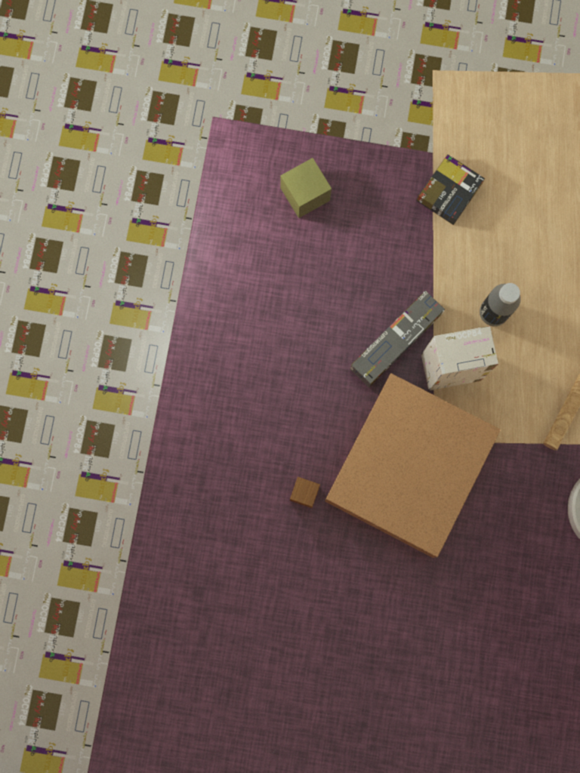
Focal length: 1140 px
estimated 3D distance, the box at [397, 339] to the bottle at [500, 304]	0.6 feet.
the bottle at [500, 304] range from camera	5.9 feet.
